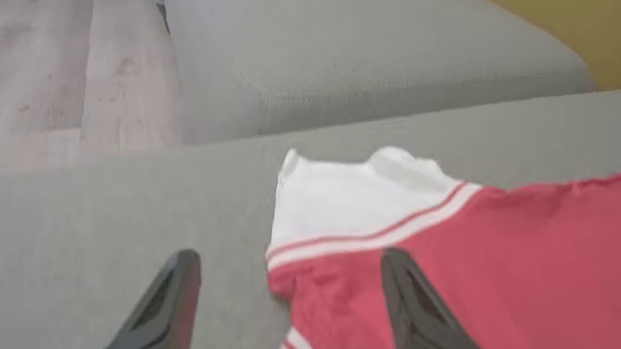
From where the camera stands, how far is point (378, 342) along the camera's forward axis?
21.7 cm

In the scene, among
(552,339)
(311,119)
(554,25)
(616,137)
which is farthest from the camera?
(554,25)

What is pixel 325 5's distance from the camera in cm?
76.6

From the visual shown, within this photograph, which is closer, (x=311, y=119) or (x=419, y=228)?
(x=419, y=228)

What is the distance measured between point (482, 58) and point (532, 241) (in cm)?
43.6

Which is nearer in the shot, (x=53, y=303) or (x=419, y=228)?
(x=53, y=303)

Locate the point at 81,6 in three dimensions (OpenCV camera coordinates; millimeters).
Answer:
(-932, -685, 1923)

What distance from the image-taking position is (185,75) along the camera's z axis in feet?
3.150

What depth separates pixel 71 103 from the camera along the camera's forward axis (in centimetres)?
123.3

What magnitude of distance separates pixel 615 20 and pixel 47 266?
2.695ft

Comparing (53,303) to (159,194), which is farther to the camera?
(159,194)

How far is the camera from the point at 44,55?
1481mm

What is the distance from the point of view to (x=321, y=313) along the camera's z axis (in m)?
0.221

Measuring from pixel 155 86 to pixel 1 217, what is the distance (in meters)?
1.096

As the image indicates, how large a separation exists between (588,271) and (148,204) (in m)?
0.279

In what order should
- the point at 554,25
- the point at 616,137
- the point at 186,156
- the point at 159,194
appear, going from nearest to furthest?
the point at 159,194 → the point at 186,156 → the point at 616,137 → the point at 554,25

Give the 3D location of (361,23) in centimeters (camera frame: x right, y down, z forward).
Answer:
(7.3, -21.8, 71.0)

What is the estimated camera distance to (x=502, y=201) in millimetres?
301

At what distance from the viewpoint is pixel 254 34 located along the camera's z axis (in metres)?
0.694

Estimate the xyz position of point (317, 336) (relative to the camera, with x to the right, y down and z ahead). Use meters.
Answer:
(0.003, 0.075, 0.212)

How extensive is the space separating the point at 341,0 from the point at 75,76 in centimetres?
93.2

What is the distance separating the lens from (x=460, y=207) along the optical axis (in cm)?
30.2

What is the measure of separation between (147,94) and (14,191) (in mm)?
1019
